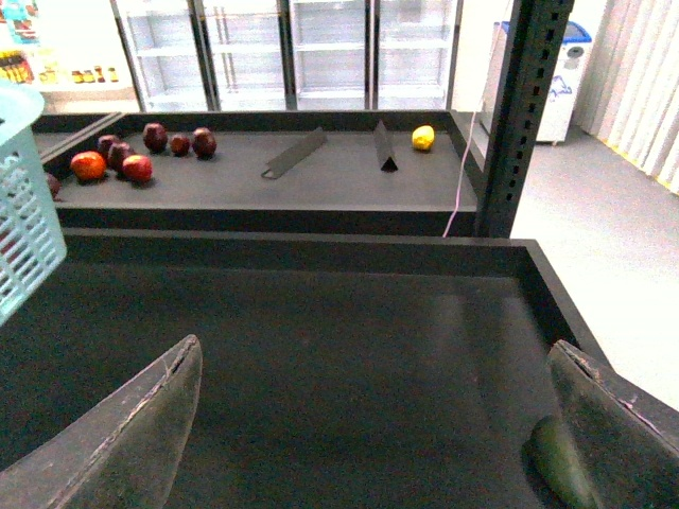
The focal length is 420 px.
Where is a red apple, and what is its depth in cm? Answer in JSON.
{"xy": [138, 169], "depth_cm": 114.8}
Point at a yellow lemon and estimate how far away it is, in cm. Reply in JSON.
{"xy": [422, 135], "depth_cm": 128.9}
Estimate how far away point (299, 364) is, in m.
0.62
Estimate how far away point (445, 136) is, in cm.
141.7
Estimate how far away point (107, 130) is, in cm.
139.7
